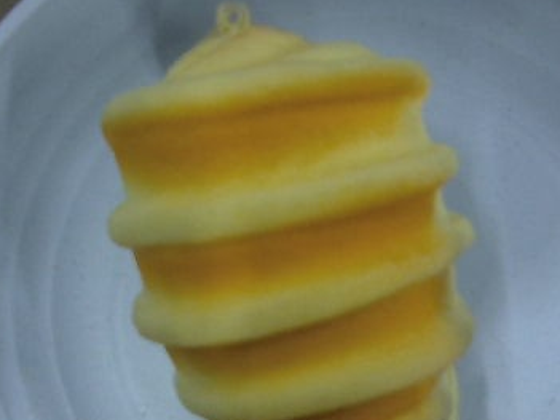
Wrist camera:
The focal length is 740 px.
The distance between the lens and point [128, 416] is 183 mm.
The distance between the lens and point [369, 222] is 131 mm.
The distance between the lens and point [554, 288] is 177 mm.
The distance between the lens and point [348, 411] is 134 mm.
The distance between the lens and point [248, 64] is 135 mm.
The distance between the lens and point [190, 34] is 155 mm.
